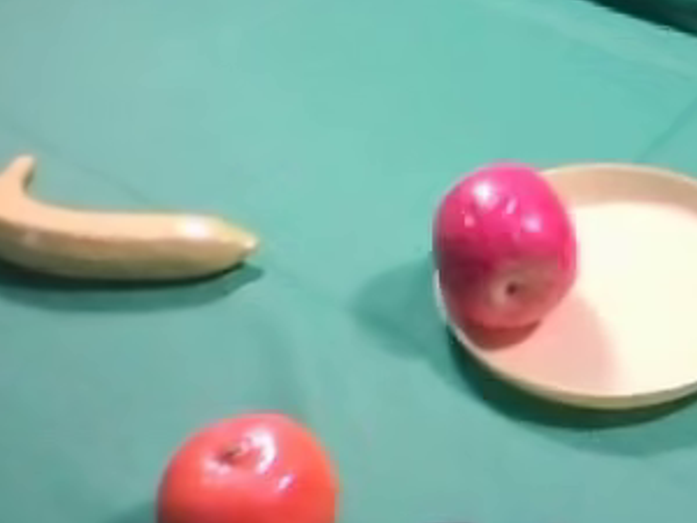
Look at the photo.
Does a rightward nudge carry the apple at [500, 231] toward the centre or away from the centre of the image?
Away from the centre.
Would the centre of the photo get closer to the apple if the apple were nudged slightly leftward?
Yes.
